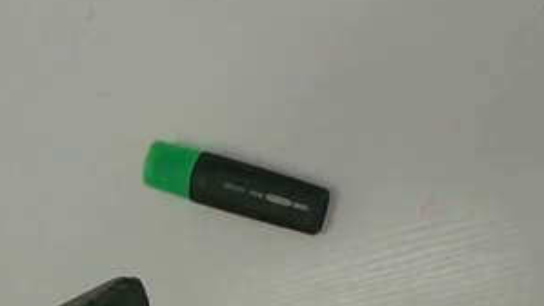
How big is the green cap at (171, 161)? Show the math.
True size ~ 2.6 cm
Edges: (163, 191), (177, 143)
Size in pixels = sqrt((177 - 163)**2 + (191 - 143)**2) = 50 px
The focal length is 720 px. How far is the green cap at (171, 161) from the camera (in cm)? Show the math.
Distance = focal length * true size / size in pixels = 720 * 2.6 / 50 = 37.4 cm
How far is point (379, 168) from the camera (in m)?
0.346
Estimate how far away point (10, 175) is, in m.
0.440
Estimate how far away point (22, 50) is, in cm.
44.3
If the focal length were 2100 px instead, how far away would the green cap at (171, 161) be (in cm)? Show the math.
Distance = focal length * true size / size in pixels = 2100 * 2.6 / 50 = 109.2 cm
